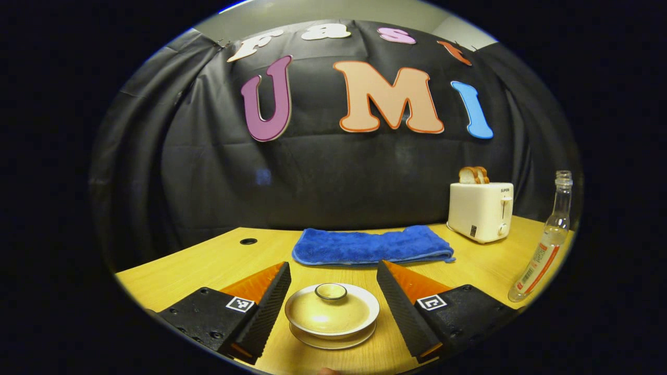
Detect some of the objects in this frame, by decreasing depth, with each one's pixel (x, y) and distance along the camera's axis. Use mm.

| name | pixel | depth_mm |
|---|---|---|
| purple letter | [262, 130] | 449 |
| orange letter | [363, 83] | 387 |
| bread slice | [467, 175] | 354 |
| blue towel | [419, 243] | 283 |

